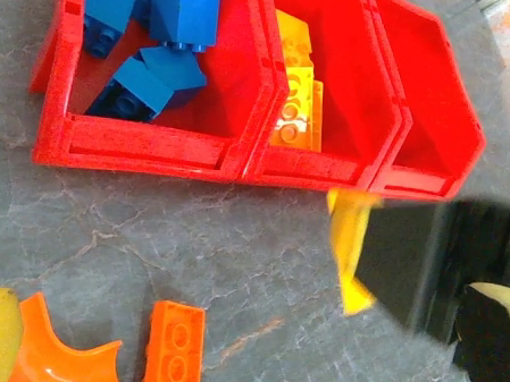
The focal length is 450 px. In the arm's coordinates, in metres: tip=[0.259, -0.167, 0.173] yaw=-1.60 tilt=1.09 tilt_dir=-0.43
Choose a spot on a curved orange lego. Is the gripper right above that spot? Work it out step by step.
Curved orange lego: at (56, 378)
Going straight down, the gripper lands at: (50, 349)
Gap right in the image ≈ 0.005 m
Gap up in the image ≈ -0.011 m
Image right, in the arm's axes = (cos(yaw), sin(yaw)) = (cos(-1.60), sin(-1.60)) = (-0.029, -1.000)
Image up, in the arm's axes = (-sin(yaw), cos(yaw)) = (1.000, -0.029)
Move = gap right × image right + gap up × image up = 0.005 × (-0.029, -1.000) + (-0.011) × (1.000, -0.029) = (-0.011, -0.005) m
Target = tip + move = (0.259, -0.167) + (-0.011, -0.005) = (0.248, -0.172) m
Distance to move = √((-0.011)² + (-0.005)²) = 0.012 m
Lined up (within 0.02 m)? 0.012 < 0.02, so yes
